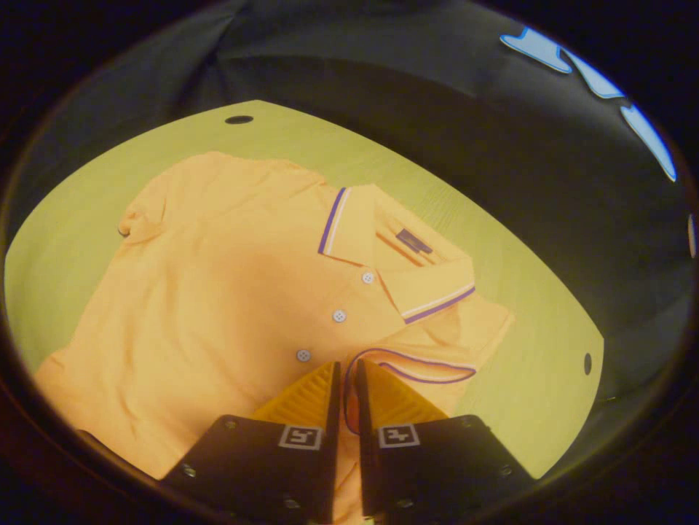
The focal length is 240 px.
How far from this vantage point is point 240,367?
0.120 m

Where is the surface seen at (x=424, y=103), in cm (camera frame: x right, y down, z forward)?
(12.4, -29.9, 28.4)

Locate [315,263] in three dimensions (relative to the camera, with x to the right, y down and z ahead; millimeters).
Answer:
(-26, 1, 181)

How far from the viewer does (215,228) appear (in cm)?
16.7

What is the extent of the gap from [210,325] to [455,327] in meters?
0.202

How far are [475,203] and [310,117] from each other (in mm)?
389

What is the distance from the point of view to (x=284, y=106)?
0.421m

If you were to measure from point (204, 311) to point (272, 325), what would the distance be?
48mm

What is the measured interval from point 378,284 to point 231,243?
12.5 cm

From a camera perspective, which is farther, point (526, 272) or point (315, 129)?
point (315, 129)

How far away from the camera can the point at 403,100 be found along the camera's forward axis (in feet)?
0.981

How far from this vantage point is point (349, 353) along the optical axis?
14.9 centimetres

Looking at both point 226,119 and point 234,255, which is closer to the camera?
point 234,255

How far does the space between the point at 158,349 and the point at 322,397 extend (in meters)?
0.113

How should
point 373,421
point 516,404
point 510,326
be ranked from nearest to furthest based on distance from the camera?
point 373,421
point 516,404
point 510,326

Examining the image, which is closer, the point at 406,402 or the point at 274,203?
the point at 406,402

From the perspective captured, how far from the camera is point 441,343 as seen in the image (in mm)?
180

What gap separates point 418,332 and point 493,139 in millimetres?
344

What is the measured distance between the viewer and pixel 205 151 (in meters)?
0.250

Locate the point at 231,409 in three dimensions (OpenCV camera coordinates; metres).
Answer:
(-0.073, 0.102, 0.102)

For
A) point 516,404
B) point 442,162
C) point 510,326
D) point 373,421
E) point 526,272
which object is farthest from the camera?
point 442,162

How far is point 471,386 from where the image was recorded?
163 mm

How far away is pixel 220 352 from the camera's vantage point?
0.121 meters
